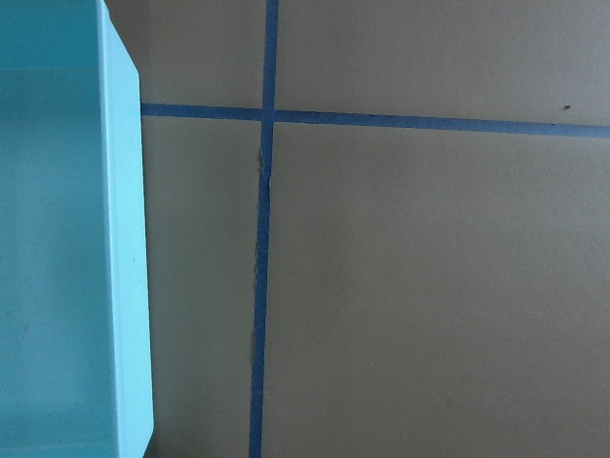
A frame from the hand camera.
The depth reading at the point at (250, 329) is 37 cm.
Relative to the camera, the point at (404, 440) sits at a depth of 38 cm.
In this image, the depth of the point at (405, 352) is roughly 38 cm.
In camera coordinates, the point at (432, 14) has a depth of 39 cm.
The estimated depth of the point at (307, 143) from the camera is 38 cm.
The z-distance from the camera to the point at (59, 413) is 36 cm.
